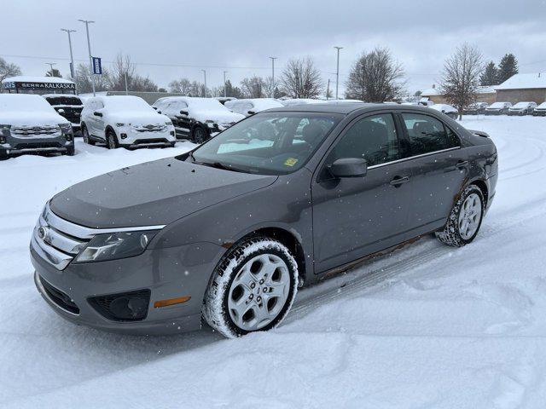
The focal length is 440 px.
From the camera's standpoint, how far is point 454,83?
1773 inches

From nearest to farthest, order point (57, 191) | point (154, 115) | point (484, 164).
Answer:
point (484, 164) < point (57, 191) < point (154, 115)

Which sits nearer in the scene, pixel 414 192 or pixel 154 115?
pixel 414 192

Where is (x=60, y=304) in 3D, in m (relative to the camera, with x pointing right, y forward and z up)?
(-1.30, 2.71, -0.61)

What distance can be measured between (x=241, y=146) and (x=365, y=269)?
159 cm

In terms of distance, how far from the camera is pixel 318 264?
10.6 ft

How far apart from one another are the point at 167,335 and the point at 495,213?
4.96 metres

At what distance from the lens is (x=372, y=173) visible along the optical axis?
354 cm

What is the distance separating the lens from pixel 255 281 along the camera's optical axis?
286cm

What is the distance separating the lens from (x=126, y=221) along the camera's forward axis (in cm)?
255

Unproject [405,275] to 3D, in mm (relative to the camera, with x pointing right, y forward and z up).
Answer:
(1166, 3896, -626)

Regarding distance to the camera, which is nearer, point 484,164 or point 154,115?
point 484,164

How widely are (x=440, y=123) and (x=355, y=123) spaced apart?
133cm

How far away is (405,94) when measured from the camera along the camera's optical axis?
45938mm

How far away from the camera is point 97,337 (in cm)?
297

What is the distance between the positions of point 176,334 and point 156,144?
9.59m

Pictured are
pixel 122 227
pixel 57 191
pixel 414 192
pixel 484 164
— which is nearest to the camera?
pixel 122 227

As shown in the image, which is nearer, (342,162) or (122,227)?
(122,227)

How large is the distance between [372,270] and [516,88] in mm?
88498

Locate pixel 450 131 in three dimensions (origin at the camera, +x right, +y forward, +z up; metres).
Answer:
(1.81, 4.51, 0.74)

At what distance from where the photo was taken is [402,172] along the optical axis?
3758 mm

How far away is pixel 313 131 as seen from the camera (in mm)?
3549

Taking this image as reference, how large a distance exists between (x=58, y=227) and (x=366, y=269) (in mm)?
2584
